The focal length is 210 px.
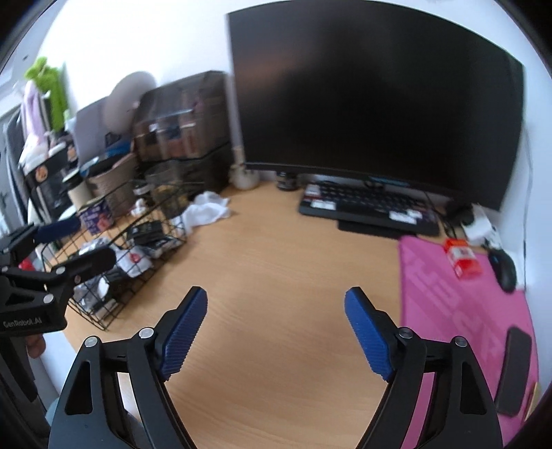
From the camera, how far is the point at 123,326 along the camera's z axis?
0.243 meters

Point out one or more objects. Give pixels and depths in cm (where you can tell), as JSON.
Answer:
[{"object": "dark flat phone-like slab", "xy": [516, 370]}, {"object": "crumpled white cloth", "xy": [207, 209], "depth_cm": 43.3}, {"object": "pink mat", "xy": [449, 304], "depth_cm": 22.8}, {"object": "red-and-white box", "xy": [462, 257]}, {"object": "black mouse", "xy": [505, 269]}]

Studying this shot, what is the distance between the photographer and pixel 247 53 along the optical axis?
0.256m

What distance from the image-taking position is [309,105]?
0.292 metres

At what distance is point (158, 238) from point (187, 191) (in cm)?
18.5

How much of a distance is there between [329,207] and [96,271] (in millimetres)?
395

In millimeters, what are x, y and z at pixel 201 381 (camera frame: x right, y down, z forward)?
(-85, 173, 191)

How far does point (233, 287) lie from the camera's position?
0.303 meters

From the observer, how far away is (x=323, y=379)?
0.190 meters

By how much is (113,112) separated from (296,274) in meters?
0.621

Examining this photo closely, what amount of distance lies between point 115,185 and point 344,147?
563 mm

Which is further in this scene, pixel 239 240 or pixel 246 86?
pixel 239 240

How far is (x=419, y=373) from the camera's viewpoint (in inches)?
1.81

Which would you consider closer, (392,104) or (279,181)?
(392,104)

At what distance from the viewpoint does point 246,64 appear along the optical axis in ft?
0.892

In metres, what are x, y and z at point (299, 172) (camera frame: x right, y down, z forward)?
(0.044, -0.109, 0.375)

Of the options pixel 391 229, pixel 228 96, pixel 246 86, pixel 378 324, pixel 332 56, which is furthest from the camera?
pixel 228 96

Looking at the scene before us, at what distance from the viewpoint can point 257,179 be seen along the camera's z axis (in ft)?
1.803
